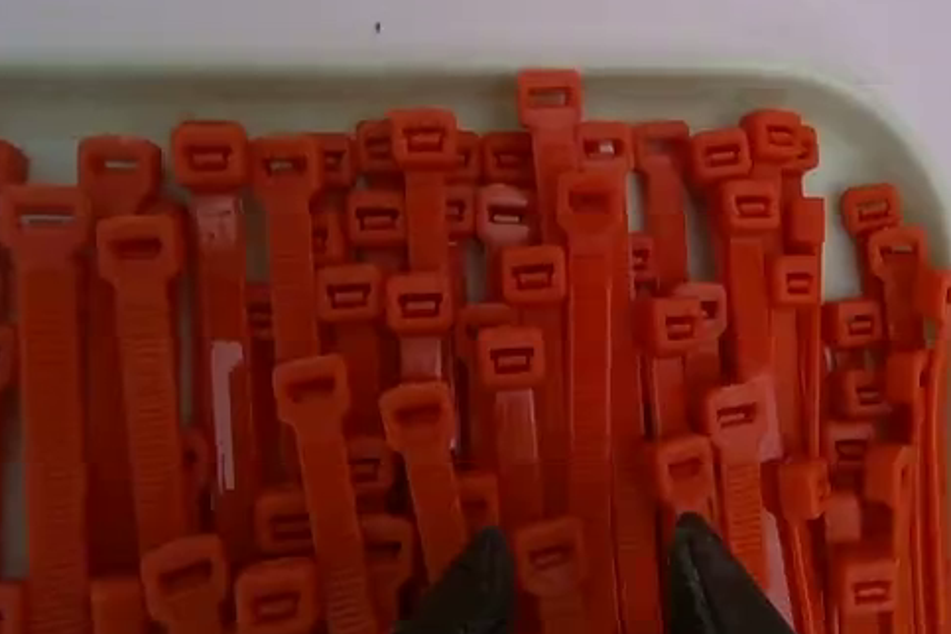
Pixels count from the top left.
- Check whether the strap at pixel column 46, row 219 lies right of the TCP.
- nope
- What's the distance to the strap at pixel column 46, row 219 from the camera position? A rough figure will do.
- approx. 99 millimeters
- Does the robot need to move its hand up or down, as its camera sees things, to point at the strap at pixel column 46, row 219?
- up
